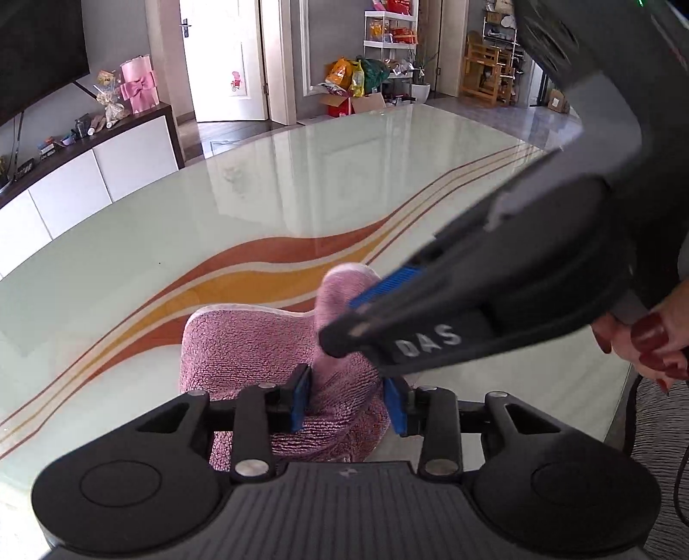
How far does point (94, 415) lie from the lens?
191mm

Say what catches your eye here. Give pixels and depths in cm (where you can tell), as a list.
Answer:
- pink terry towel [241,349]: 16.9 cm
- glass table [301,189]
- white sideboard [86,172]: 99.8 cm

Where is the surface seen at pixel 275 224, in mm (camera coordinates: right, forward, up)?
(-85, 356, 88)

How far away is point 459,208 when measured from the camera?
1.251 ft

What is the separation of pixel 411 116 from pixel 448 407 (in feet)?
2.493

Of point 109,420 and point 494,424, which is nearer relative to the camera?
point 494,424

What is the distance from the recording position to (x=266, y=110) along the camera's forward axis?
2.034m

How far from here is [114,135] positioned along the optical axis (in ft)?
3.315

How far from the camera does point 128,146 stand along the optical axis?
42.78 inches

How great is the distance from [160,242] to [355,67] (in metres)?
2.080

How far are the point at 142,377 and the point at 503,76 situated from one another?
359.0cm

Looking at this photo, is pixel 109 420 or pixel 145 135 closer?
pixel 109 420

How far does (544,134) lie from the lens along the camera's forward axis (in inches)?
86.95

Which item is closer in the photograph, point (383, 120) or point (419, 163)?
point (419, 163)

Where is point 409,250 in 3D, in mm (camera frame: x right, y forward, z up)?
(59, 323, 52)

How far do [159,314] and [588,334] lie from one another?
15.92 inches

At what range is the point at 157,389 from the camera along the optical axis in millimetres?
214

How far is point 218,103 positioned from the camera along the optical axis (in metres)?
2.066
